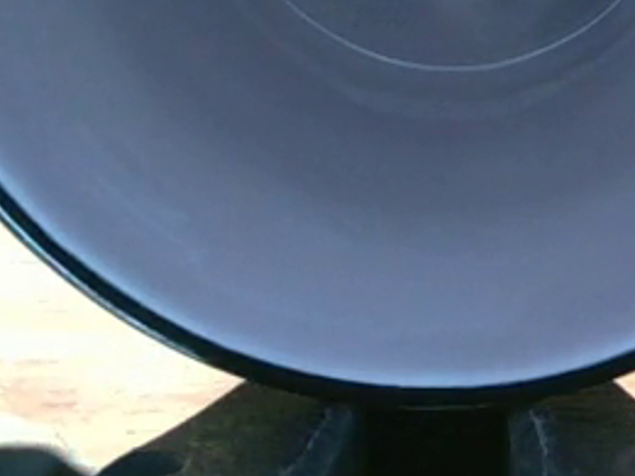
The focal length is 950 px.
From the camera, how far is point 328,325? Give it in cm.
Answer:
9.1 cm.
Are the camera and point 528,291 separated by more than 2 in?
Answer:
Yes.
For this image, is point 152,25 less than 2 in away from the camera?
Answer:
No.
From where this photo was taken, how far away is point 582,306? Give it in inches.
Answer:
3.4 in.
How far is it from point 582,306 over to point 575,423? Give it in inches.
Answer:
0.4 in.
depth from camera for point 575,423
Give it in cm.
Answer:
8.4 cm.
